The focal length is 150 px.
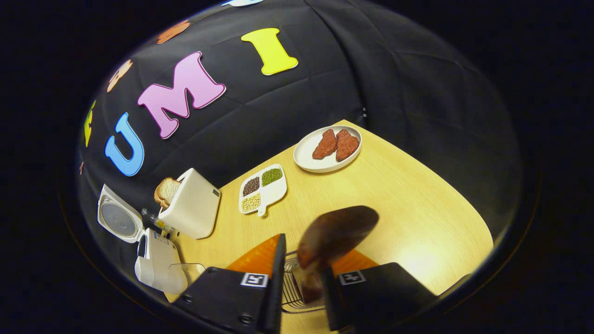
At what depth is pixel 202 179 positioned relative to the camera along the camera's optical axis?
434 mm

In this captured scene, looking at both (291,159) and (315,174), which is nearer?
(315,174)

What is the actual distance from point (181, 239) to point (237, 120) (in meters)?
0.60

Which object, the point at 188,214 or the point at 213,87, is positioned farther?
the point at 213,87

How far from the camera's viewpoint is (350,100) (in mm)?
642

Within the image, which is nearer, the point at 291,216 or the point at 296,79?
the point at 291,216

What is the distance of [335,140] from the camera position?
0.40 metres

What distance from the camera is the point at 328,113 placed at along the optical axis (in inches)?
25.50

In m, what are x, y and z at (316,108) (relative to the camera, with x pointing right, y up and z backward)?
(0.084, 0.316, -0.614)

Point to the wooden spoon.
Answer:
(336, 236)

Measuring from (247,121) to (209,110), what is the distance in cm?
17.1

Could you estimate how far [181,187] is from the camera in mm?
334

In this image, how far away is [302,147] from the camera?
1.507ft

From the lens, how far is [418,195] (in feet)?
0.63

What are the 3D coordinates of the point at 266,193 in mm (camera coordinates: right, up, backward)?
(-80, -67, -377)

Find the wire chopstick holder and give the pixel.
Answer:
(290,289)

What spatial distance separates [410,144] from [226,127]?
2.908ft

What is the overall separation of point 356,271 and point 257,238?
0.906 feet

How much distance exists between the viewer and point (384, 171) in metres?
0.27
